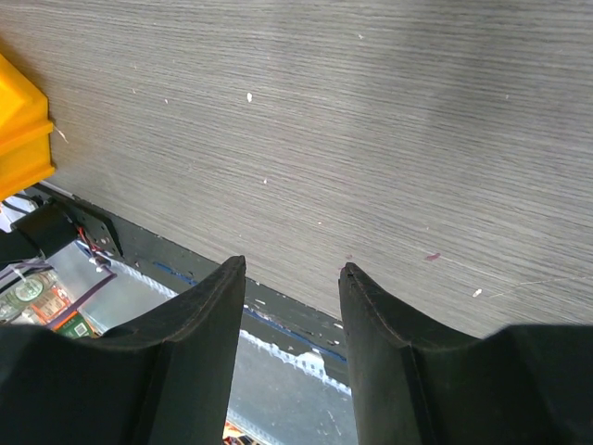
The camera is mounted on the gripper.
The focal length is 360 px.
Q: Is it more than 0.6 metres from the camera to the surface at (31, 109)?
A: No
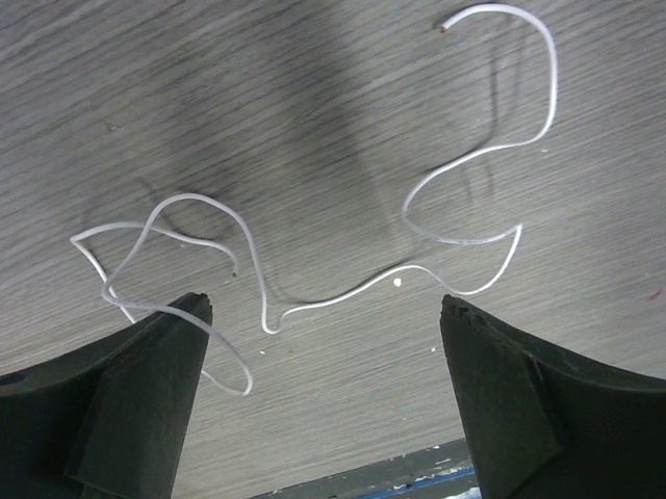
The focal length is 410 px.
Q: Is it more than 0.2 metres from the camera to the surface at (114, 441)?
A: No
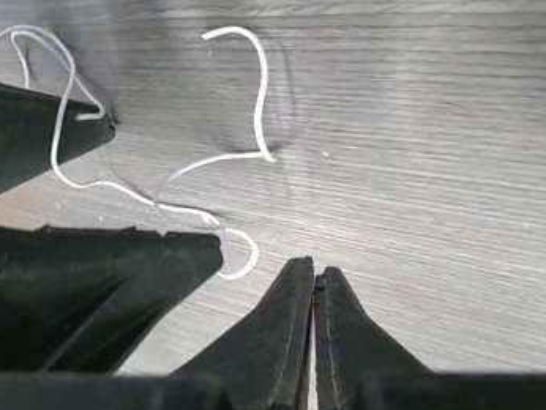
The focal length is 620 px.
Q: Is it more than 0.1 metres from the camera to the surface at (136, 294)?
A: Yes
